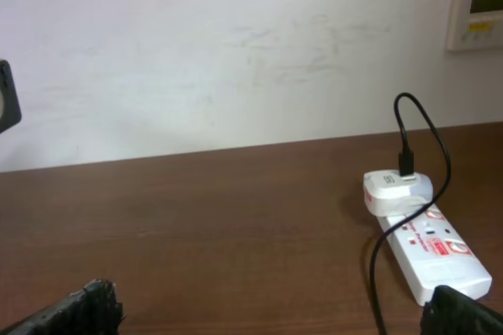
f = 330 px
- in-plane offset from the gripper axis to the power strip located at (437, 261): right by 14.4 cm / down by 11.6 cm
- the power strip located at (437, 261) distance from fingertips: 24.7 cm
